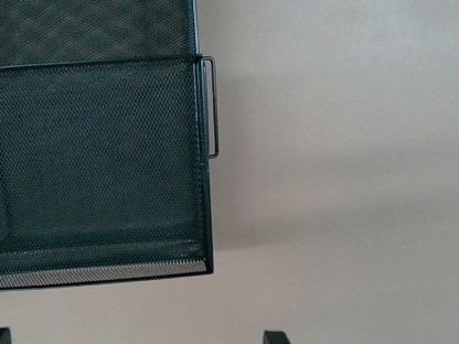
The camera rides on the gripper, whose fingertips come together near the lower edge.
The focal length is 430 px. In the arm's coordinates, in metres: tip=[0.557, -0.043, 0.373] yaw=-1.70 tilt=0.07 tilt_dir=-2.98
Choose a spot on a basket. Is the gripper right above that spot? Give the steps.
Basket: at (62, 93)
Going straight down, the gripper lands at: (151, 179)
Gap right in the image ≈ -0.101 m
Gap up in the image ≈ 0.105 m
Image right, in the arm's axes = (cos(yaw), sin(yaw)) = (cos(-1.70), sin(-1.70)) = (-0.129, -0.992)
Image up, in the arm's axes = (-sin(yaw), cos(yaw)) = (0.992, -0.129)
Move = gap right · image right + gap up · image up = -0.101 · (-0.129, -0.992) + 0.105 · (0.992, -0.129) = (0.117, 0.087) m
Goal = tip + move = (0.557, -0.043) + (0.117, 0.087) = (0.674, 0.044) m
Length of the move = √(0.117² + 0.087²) = 0.146 m
Lined up (within 0.02 m)? 0.146 ≥ 0.02, so no
